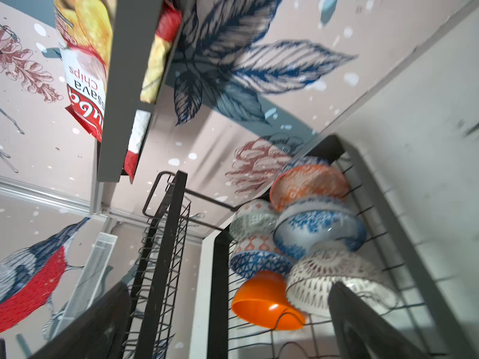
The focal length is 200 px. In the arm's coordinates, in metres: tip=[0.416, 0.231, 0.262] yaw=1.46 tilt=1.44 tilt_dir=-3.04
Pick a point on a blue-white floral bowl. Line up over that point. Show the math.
Blue-white floral bowl: pixel (293, 243)
Spot straight below the gripper: (463, 352)
Error right in the picture ~ -0.086 m
Error up in the picture ~ 0.122 m
Picture right, in the arm's axes = (cos(yaw), sin(yaw)) = (cos(1.46), sin(1.46)) = (0.111, 0.994)
Picture up, in the arm's axes = (-sin(yaw), cos(yaw)) = (-0.994, 0.111)
Move = error right * picture right + error up * picture up = -0.086 * (0.111, 0.994) + 0.122 * (-0.994, 0.111) = (-0.131, -0.072) m
Goal = tip + move = (0.416, 0.231) + (-0.131, -0.072) = (0.285, 0.159) m
Distance to move = sqrt((-0.131)**2 + (-0.072)**2) = 0.149 m
Lined up already (within 0.02 m)? 0.149 >= 0.02, so no
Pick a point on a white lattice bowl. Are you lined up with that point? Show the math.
White lattice bowl: pixel (329, 266)
Spot straight below the gripper: (463, 352)
Error right in the picture ~ -0.031 m
Error up in the picture ~ 0.062 m
Picture right, in the arm's axes = (cos(yaw), sin(yaw)) = (cos(1.46), sin(1.46)) = (0.111, 0.994)
Picture up, in the arm's axes = (-sin(yaw), cos(yaw)) = (-0.994, 0.111)
Move = error right * picture right + error up * picture up = -0.031 * (0.111, 0.994) + 0.062 * (-0.994, 0.111) = (-0.065, -0.024) m
Goal = tip + move = (0.416, 0.231) + (-0.065, -0.024) = (0.351, 0.207) m
Distance to move = sqrt((-0.065)**2 + (-0.024)**2) = 0.069 m
Lined up (within 0.02 m)? 0.069 >= 0.02, so no
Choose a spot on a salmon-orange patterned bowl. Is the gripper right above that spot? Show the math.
Salmon-orange patterned bowl: pixel (311, 180)
Spot straight below the gripper: (463, 352)
Error right in the picture ~ -0.017 m
Error up in the picture ~ 0.181 m
Picture right, in the arm's axes = (cos(yaw), sin(yaw)) = (cos(1.46), sin(1.46)) = (0.111, 0.994)
Picture up, in the arm's axes = (-sin(yaw), cos(yaw)) = (-0.994, 0.111)
Move = error right * picture right + error up * picture up = -0.017 * (0.111, 0.994) + 0.181 * (-0.994, 0.111) = (-0.182, 0.003) m
Goal = tip + move = (0.416, 0.231) + (-0.182, 0.003) = (0.234, 0.234) m
Distance to move = sqrt((-0.182)**2 + 0.003**2) = 0.182 m
Lined up (within 0.02 m)? 0.182 >= 0.02, so no
